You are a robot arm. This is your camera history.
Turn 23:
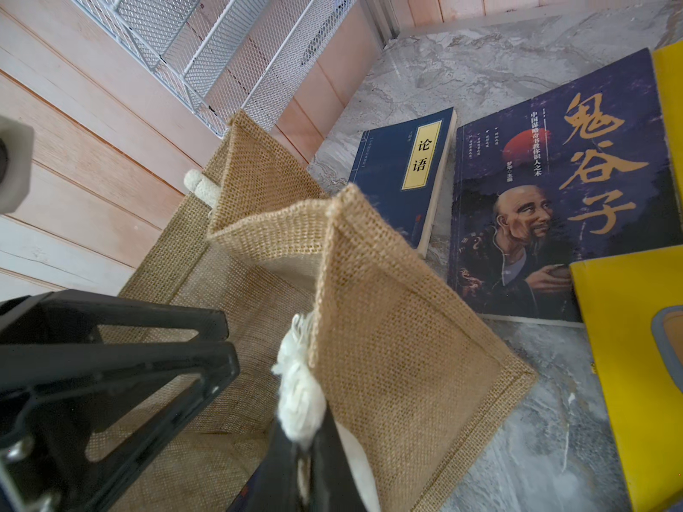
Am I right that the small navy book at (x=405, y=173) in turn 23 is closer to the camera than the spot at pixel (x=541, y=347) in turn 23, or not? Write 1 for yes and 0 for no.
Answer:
0
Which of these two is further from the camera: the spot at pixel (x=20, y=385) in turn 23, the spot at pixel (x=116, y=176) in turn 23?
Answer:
spot at pixel (x=116, y=176) in turn 23
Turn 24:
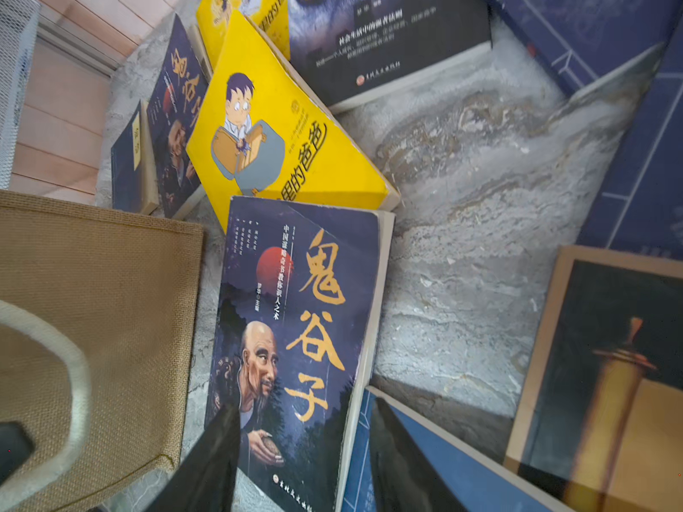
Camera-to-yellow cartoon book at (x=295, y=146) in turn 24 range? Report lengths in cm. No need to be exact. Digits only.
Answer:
23
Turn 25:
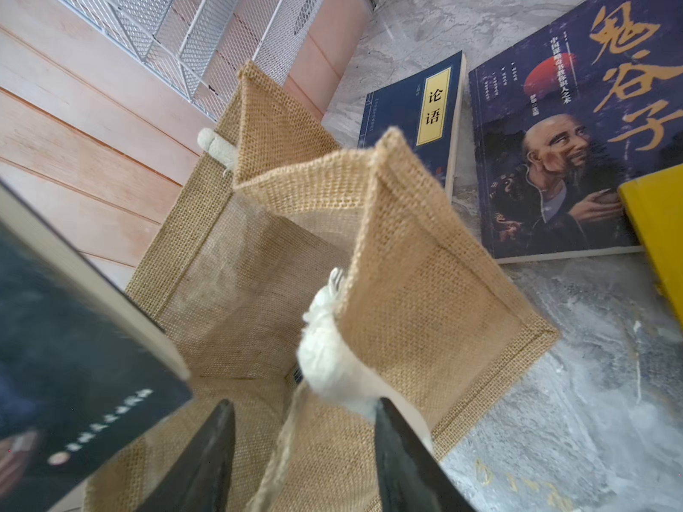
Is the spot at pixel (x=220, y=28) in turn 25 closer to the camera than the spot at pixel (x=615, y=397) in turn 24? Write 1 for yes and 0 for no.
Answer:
0
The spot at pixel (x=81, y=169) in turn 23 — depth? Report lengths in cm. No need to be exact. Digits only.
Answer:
34
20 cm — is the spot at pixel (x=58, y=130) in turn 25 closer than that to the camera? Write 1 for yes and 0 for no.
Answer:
0
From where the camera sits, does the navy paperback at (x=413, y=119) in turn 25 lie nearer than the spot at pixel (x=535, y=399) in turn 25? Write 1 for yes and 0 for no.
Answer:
0
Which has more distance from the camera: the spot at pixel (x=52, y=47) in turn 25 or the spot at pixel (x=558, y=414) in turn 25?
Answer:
spot at pixel (x=52, y=47) in turn 25
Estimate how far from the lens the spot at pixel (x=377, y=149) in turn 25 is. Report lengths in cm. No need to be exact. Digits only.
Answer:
8
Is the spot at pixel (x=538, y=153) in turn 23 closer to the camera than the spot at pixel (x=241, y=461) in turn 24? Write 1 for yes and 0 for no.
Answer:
0
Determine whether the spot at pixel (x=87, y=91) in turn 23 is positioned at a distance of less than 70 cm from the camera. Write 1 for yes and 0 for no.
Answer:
1
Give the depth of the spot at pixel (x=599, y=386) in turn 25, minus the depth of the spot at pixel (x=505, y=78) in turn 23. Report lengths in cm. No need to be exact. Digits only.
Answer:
-14
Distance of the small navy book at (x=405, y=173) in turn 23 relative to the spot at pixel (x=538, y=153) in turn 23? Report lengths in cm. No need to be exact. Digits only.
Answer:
13
